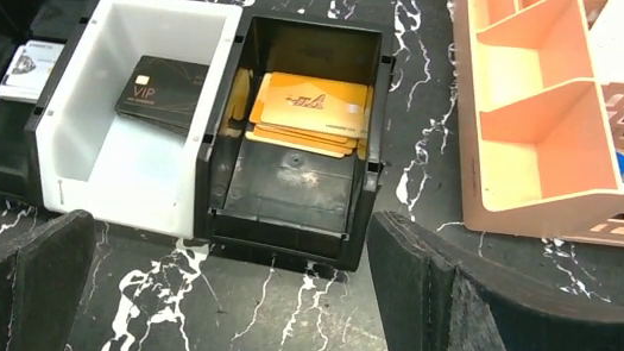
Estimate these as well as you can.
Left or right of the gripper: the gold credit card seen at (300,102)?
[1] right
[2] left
[1]
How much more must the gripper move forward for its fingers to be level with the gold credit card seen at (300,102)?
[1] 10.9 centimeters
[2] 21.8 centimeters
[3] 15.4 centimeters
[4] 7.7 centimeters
[2]
